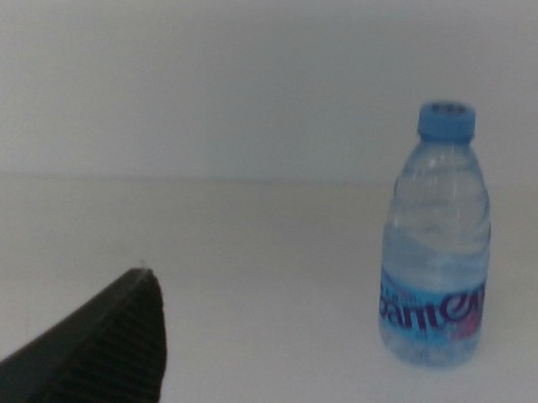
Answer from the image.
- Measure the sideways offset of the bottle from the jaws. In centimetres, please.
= 5.5 to the right
